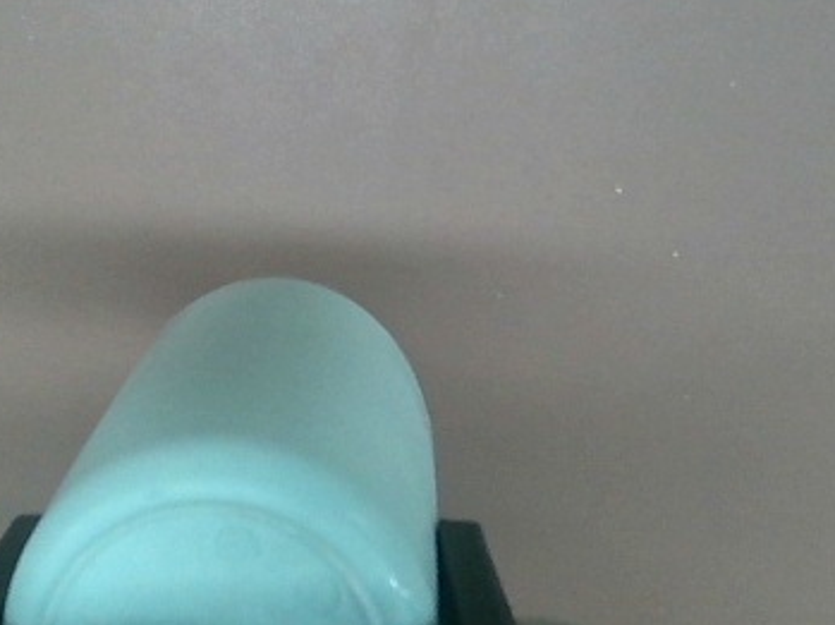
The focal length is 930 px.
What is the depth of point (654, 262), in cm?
33.7
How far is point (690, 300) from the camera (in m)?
0.339
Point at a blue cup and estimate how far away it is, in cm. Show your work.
Location: (221, 607)
Edges: (29, 538), (431, 538)
Size in the image = 431 − 29 = 402 px
Actual size ≈ 5.5 cm
Distance = focal length × actual size / size in the image = 930 × 5.5 / 402 = 12.7 cm
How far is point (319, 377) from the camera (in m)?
0.152
